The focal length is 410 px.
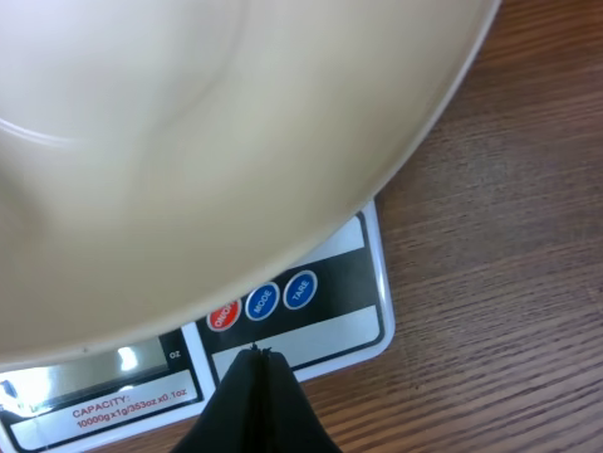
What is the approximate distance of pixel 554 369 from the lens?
0.657 ft

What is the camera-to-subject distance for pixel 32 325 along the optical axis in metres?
0.06

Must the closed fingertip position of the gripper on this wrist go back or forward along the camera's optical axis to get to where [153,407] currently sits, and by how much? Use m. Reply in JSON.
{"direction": "forward", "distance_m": 0.049}

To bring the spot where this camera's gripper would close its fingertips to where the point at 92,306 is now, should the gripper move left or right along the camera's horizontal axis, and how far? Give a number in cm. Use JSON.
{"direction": "left", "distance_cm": 2.4}

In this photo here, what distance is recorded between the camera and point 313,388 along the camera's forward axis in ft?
0.57

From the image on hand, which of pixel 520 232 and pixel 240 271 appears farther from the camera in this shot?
pixel 520 232

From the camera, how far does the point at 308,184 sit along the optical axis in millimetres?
73

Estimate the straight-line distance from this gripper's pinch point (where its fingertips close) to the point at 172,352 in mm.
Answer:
61

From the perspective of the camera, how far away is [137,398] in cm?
14.1

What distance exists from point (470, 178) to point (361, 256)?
0.07m

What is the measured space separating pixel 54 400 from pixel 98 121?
98 mm

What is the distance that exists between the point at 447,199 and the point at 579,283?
7.9 centimetres

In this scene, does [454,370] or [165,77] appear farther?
[454,370]

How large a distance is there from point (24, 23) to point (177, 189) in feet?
0.21

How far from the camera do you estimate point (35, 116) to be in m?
0.11

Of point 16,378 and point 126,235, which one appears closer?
point 126,235

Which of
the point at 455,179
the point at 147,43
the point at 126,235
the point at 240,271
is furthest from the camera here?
the point at 455,179

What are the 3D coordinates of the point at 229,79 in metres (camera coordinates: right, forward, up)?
(-0.021, 0.114, 0.041)

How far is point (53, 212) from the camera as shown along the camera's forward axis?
97mm

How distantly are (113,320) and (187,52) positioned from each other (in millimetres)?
85

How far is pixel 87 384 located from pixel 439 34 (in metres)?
0.15

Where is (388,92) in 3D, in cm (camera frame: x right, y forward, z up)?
(1.5, 7.4, 2.4)

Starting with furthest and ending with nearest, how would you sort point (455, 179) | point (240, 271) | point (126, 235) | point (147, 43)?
1. point (455, 179)
2. point (147, 43)
3. point (126, 235)
4. point (240, 271)

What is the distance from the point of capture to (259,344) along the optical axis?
0.15m

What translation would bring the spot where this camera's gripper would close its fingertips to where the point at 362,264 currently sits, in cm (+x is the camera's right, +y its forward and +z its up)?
(3.2, 5.9, 2.0)

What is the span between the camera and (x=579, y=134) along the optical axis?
0.19 m

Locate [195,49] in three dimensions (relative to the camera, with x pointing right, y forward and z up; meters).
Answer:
(-0.031, 0.115, 0.051)
